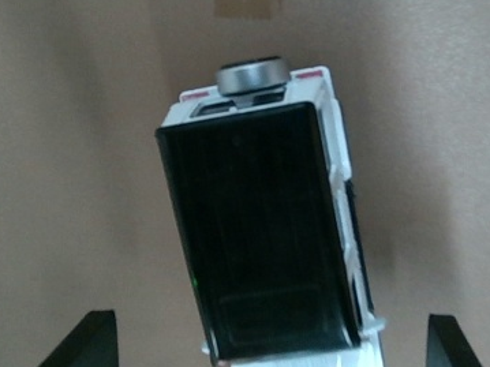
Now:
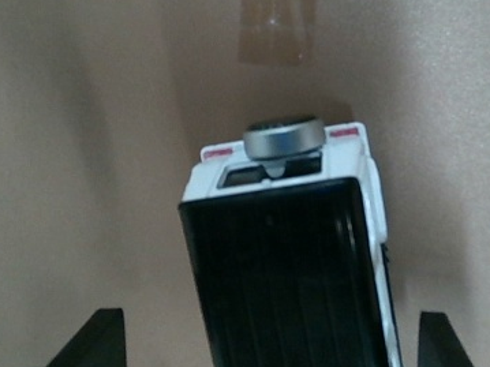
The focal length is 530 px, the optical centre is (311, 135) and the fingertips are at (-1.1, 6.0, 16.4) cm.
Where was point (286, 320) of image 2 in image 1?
[253, 233]
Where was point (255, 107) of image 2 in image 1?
[231, 57]
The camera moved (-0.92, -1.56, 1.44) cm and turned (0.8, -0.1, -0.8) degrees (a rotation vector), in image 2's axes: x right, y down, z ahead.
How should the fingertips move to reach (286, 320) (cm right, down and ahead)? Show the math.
Same point in image 1: (253, 233)
Lens distortion: small
With the camera's turn undone = (253, 233) rotated by (-0.8, 0.1, 0.8) degrees = (252, 240)
Disparity in y = 240 - 320 = -80 px
Pixels from centre = 240 - 135 = 105 px
Depth = (focal length * move down - pixels from centre * move ahead) / disparity = (530 * (-1.56) - 105 * 1.44) / (-80) = (-826.8 - 151.2) / (-80) = -978 / (-80) = 12.2 cm
Right of the camera = (x - centre x) * depth / focal length = (286 - 311) * 12.2 / 530 = -0.6 cm
Down from the camera = (y - centre y) * depth / focal length = (320 - 135) * 12.2 / 530 = 4.3 cm
From the fingertips = (right, down, depth) - fingertips = (-0.6, 4.3, 12.2) - (-1.1, 6.0, 16.4) = (0.5, -1.7, -4.2) cm
Between the fingers? no
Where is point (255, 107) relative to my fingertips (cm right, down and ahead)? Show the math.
Same point in image 1: (231, 57)
Lens distortion: small
With the camera's turn undone = (231, 57) rotated by (-0.8, 0.1, 0.8) degrees = (233, 63)
Disparity in y = 63 - 107 = -44 px
Pixels from centre = 63 - 135 = -72 px
Depth = (focal length * move down - pixels from centre * move ahead) / disparity = (530 * (-1.56) - (-72) * 1.44) / (-44) = (-826.8 - (-103.68)) / (-44) = -723.12 / (-44) = 16.4 cm
Right of the camera = (x - centre x) * depth / focal length = (255 - 311) * 16.4 / 530 = -1.7 cm
Down from the camera = (y - centre y) * depth / focal length = (107 - 135) * 16.4 / 530 = -0.9 cm
From the fingertips = (right, down, depth) - fingertips = (-1.7, -0.9, 16.4) - (-1.1, 6.0, 16.4) = (-0.6, -6.9, 0.0) cm
Between the fingers? no
